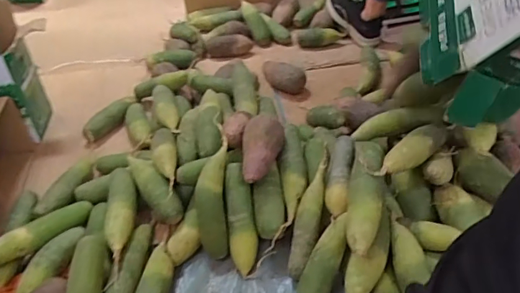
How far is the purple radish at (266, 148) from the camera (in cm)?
85.0
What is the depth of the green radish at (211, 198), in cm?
85.8
